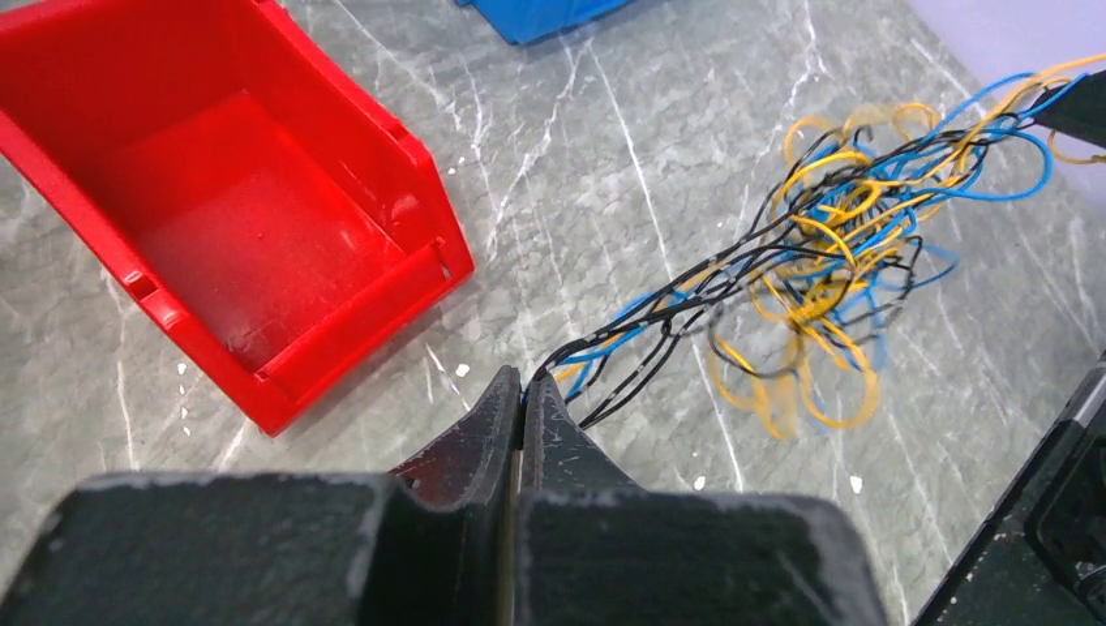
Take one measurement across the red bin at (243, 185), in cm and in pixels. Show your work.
True size ≈ 12.0 cm
Opposite edges: (103, 261), (329, 60)
Size in the image = √((329 − 103)² + (261 − 60)²) = 302 px
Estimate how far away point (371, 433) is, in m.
0.268
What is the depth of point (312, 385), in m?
0.237
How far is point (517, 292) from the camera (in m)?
0.317
